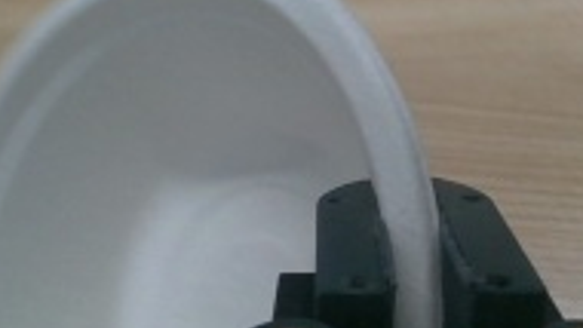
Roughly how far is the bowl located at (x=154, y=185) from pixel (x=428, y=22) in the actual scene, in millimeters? ~95 mm.
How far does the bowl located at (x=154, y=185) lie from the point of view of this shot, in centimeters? ~19.6 cm.
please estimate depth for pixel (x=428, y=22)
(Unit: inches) ~8.0 in.
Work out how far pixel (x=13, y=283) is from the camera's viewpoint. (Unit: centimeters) ~18.3 cm.
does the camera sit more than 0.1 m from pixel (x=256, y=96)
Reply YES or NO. YES.
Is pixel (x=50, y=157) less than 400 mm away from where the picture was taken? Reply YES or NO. YES.
